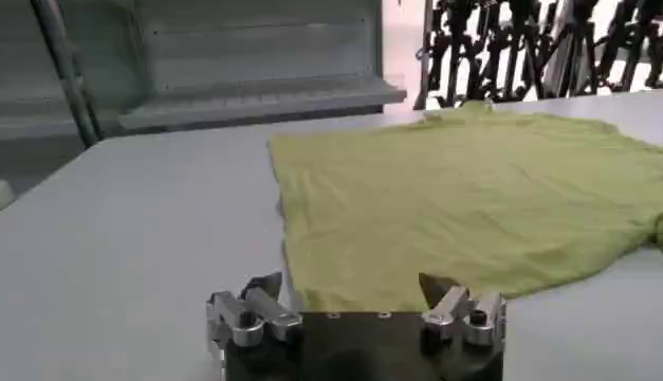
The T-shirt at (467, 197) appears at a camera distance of 0.370 meters.
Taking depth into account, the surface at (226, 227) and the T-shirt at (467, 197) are 0.250 meters apart.
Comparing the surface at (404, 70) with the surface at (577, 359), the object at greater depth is the surface at (404, 70).
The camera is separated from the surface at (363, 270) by 0.272 meters.
